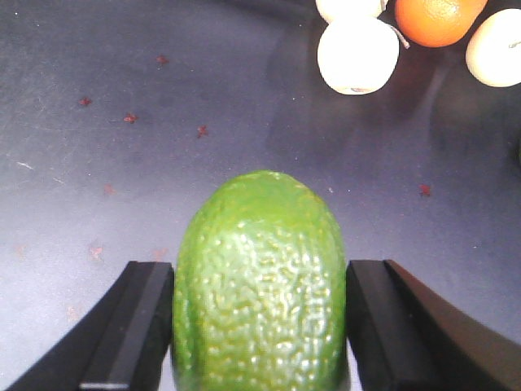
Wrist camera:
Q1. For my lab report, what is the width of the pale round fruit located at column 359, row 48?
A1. 80 mm

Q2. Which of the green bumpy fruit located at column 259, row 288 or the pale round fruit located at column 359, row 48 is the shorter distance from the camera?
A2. the green bumpy fruit

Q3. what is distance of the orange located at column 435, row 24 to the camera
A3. 433 mm

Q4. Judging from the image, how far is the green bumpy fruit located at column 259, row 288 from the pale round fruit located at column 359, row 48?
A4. 353 mm

